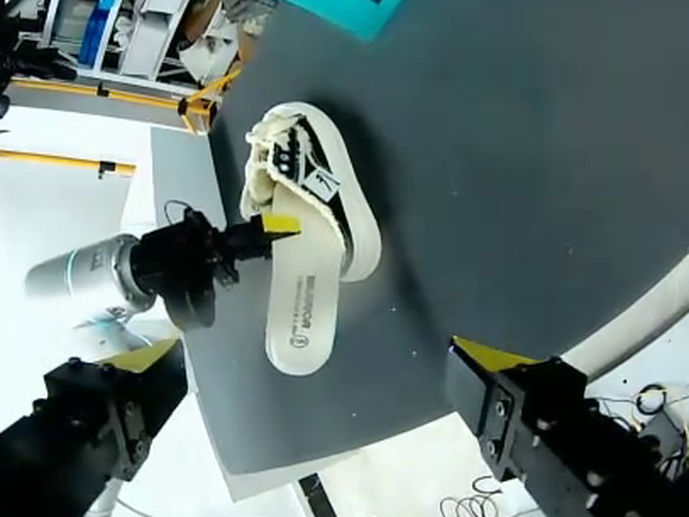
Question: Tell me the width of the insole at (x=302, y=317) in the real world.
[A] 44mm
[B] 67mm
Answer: B

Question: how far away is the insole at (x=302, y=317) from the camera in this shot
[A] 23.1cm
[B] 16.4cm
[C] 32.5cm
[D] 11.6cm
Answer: C

